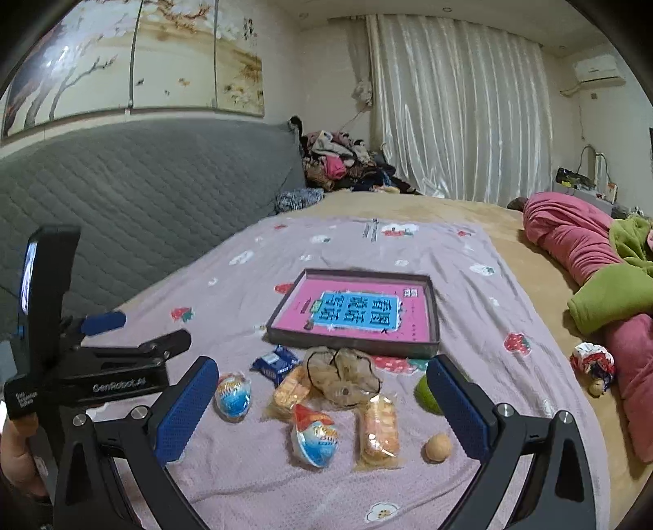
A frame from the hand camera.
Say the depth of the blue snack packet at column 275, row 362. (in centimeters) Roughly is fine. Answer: 37
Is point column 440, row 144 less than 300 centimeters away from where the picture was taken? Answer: yes
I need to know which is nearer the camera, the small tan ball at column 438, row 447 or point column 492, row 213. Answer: small tan ball at column 438, row 447
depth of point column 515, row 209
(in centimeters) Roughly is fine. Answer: 134
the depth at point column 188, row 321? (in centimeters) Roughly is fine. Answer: 48
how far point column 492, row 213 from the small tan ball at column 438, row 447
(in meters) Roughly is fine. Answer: 1.40
